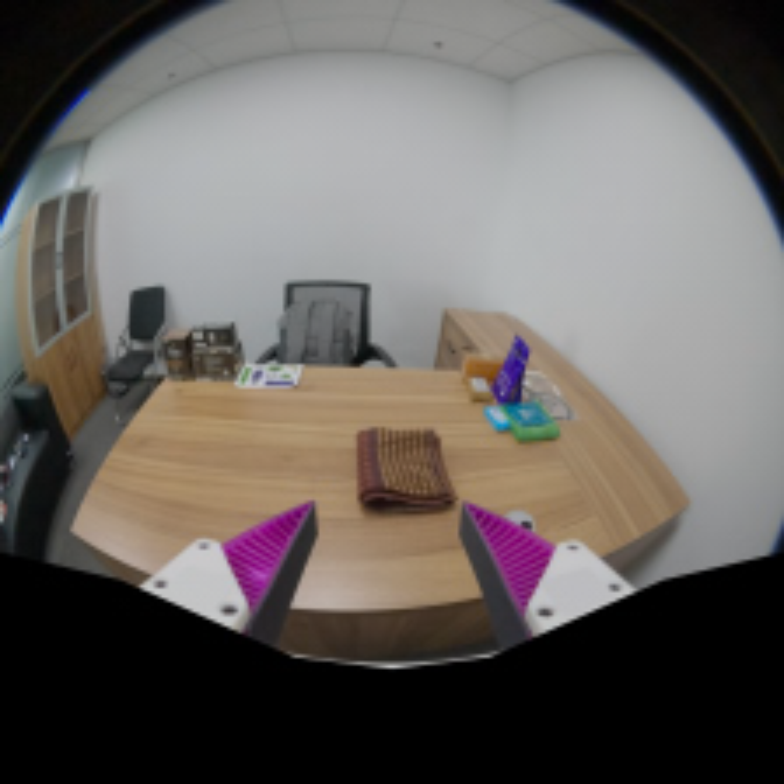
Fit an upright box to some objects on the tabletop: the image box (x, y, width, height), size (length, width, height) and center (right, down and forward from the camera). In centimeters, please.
1. brown folded cloth: [357, 427, 98, 84], [17.2, 17.1, 5.5], [2.3, 14.8, 57.6] cm

